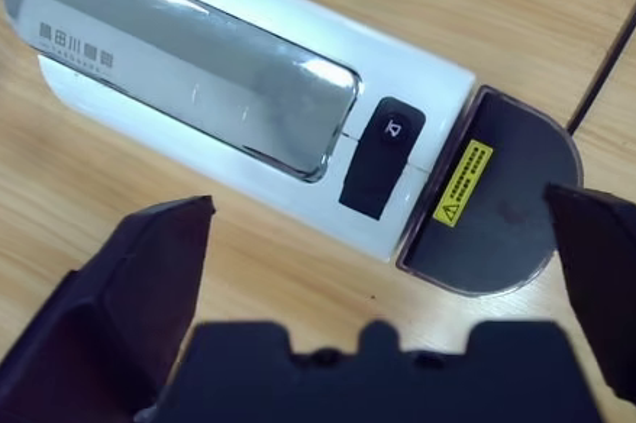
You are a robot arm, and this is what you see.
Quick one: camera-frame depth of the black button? 0.172 metres
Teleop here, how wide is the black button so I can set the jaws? 0.021 metres
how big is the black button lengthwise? 0.048 metres
